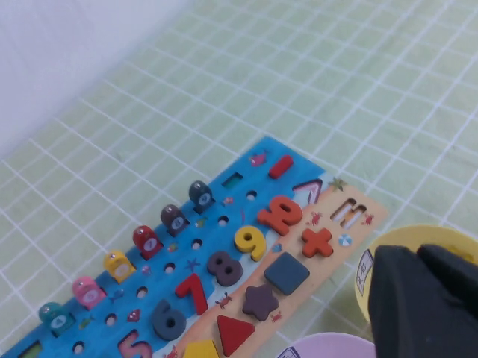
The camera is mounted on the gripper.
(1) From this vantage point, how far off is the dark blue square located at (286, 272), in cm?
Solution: 43.9cm
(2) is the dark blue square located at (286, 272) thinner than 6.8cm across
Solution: yes
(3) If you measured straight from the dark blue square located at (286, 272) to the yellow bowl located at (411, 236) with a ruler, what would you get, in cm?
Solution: 11.9cm
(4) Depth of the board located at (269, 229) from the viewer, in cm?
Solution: 48.2cm
